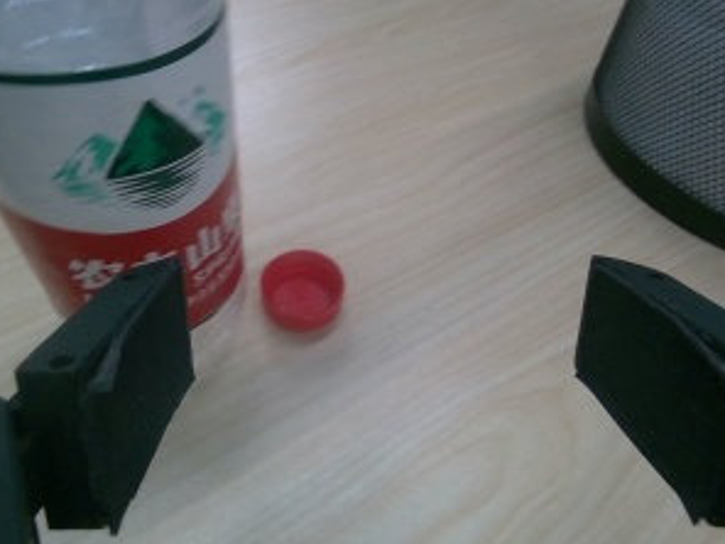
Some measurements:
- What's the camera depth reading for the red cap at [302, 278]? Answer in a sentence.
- The depth of the red cap at [302, 278] is 0.22 metres.
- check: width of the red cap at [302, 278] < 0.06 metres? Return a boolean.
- true
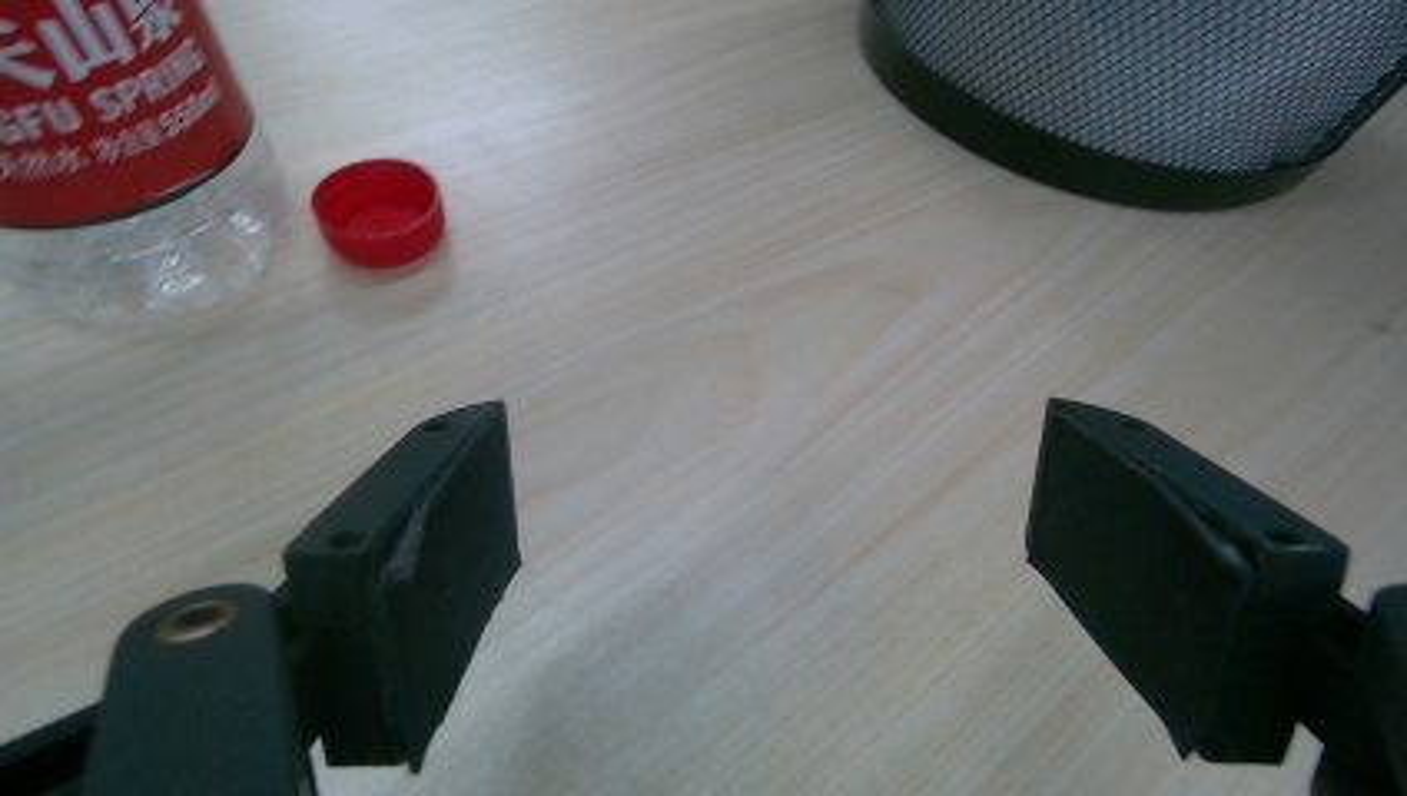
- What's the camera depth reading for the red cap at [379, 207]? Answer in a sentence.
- The depth of the red cap at [379, 207] is 0.20 metres.
